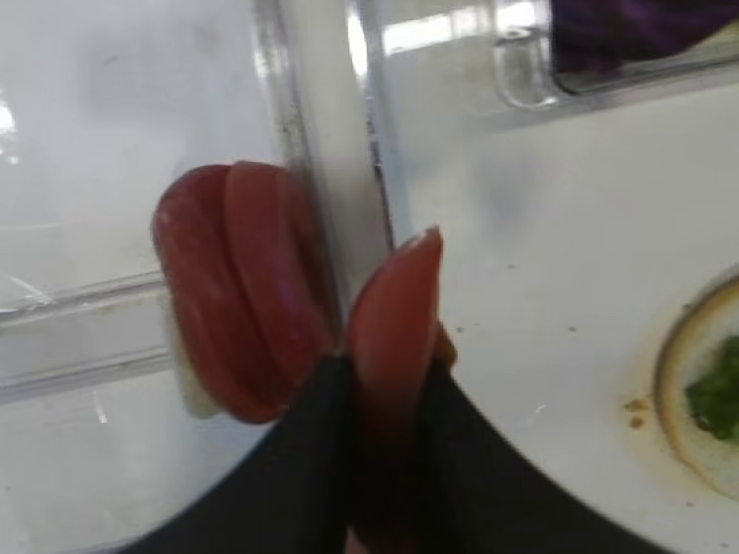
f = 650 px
If I drew a straight line from the surface at (562, 245) to the surface at (99, 344), how long would it be?
175 mm
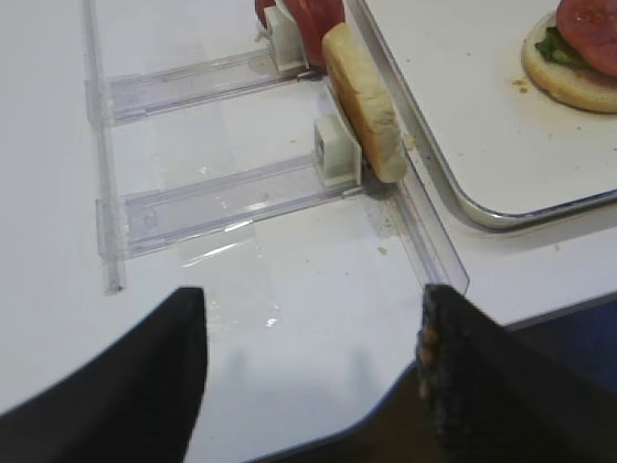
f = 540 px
If I drew a straight line from the surface at (48, 203) to the surface at (269, 51), how long would it be?
181 mm
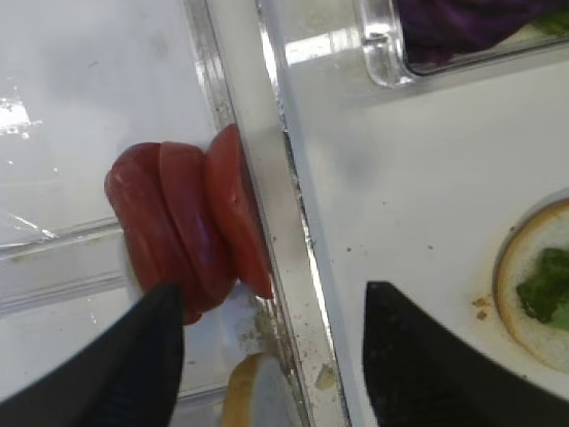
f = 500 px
If I drew a straight line from the surface at (15, 89) to the surface at (490, 98), how long would it be?
233 mm
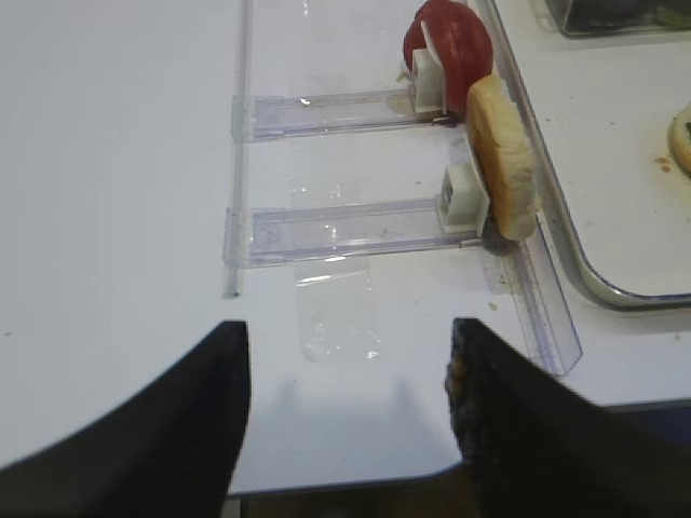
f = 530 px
If I drew a straight line from the surface at (468, 436) to the surface at (244, 384), how long would it be?
47 mm
